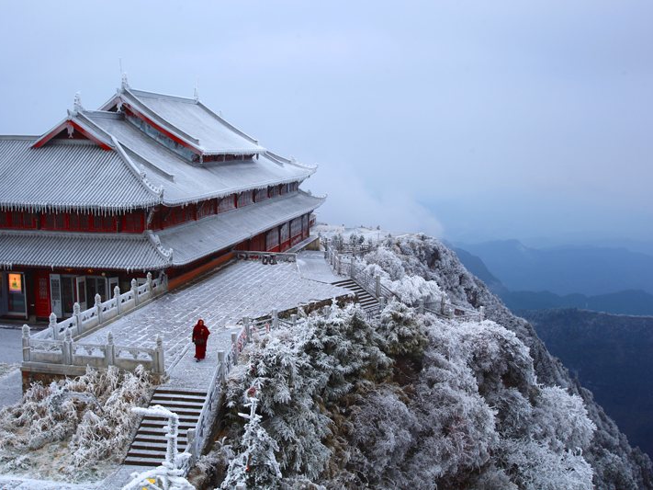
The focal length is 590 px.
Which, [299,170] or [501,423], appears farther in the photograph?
[299,170]

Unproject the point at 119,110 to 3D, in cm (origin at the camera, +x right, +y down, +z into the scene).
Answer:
(-1163, -755, 3304)

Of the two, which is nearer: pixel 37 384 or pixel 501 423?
pixel 37 384

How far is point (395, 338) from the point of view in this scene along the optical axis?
20245mm

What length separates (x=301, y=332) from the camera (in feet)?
58.9

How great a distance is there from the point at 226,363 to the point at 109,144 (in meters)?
15.4

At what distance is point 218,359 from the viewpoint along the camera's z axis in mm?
15729

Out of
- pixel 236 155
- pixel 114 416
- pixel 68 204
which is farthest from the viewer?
pixel 236 155

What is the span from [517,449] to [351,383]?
314 inches

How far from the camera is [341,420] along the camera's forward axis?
16294 mm

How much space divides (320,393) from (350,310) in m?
3.74

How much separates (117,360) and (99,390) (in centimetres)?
91

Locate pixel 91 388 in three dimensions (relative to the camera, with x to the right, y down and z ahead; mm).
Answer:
(-6004, 3661, 14998)

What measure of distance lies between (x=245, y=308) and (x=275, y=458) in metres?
10.3

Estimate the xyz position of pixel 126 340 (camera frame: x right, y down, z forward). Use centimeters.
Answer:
(-644, 307, 1887)

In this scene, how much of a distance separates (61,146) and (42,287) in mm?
7025

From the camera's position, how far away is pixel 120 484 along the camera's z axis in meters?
12.3

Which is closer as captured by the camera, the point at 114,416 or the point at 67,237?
the point at 114,416

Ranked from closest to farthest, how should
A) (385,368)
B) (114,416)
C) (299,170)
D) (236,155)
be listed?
(114,416), (385,368), (236,155), (299,170)

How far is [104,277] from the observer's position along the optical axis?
81.4ft

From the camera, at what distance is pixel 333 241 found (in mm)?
48403

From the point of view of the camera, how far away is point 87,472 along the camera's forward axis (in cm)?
1276

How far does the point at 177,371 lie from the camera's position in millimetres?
16161
